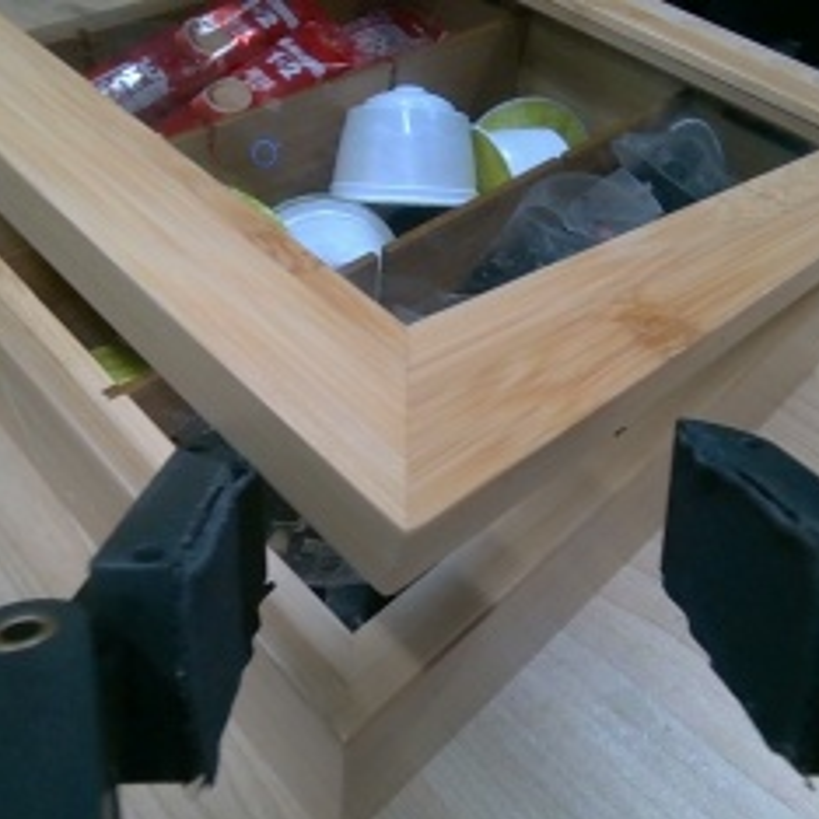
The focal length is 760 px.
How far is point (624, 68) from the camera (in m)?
0.258
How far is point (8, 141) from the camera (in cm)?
11.6
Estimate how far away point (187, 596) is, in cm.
6.5
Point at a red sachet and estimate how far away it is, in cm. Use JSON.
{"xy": [187, 54], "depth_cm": 24.4}
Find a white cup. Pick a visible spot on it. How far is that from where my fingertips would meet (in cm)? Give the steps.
Where the fingertips would meet: at (461, 464), depth ≈ 11.2 cm
White cup: at (404, 159), depth ≈ 22.1 cm
Ahead = object depth - fingertip depth = 22.1 - 11.2 = 10.9 cm
Right of the fingertips ≈ -0.8 cm
Down from the fingertips ≈ -8.2 cm
Straight-line distance = √(ahead² + right² + down²) = √(10.9² + (-0.8)² + (-8.2)²) = 13.7 cm
